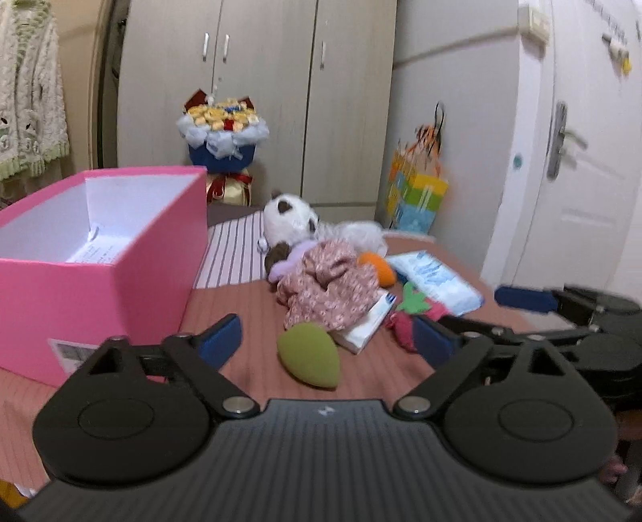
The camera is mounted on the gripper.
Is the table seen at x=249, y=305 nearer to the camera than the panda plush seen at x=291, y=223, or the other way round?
the table
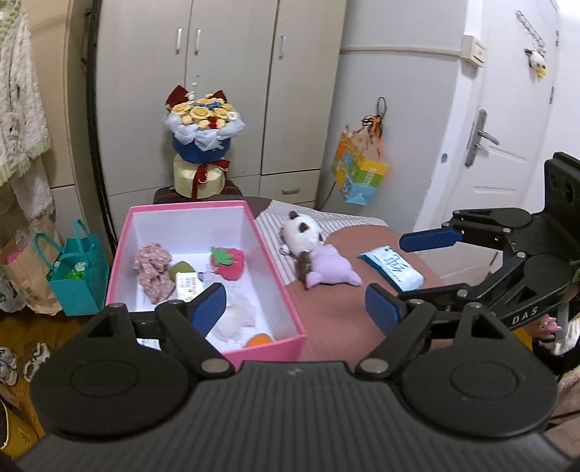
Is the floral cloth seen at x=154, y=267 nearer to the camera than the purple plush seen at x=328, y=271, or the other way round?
the floral cloth
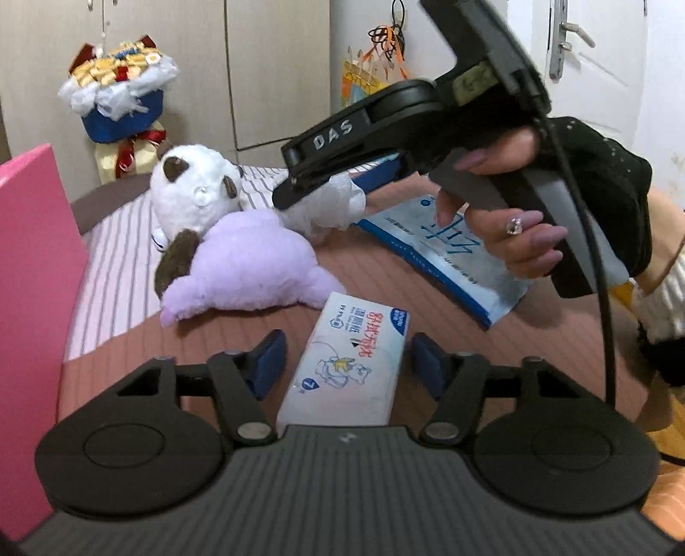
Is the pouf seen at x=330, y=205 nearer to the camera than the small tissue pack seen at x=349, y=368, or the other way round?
the small tissue pack
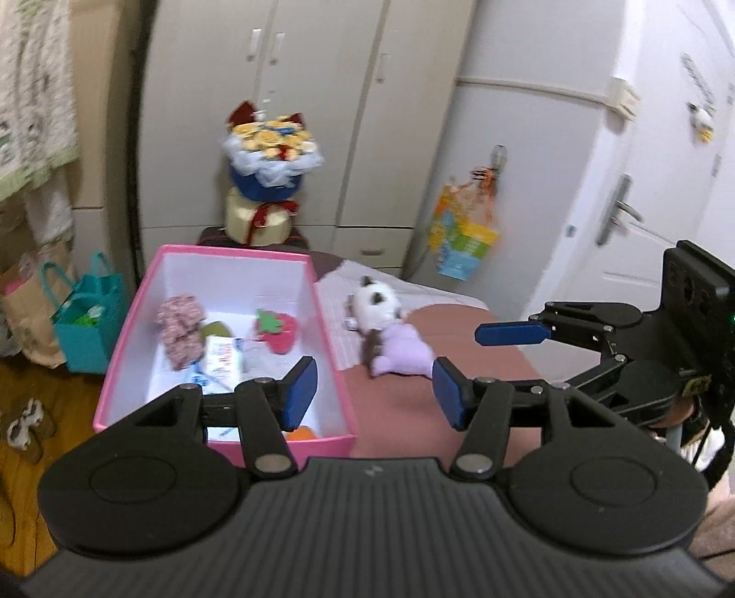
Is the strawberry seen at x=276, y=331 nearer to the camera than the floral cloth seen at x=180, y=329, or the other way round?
the floral cloth
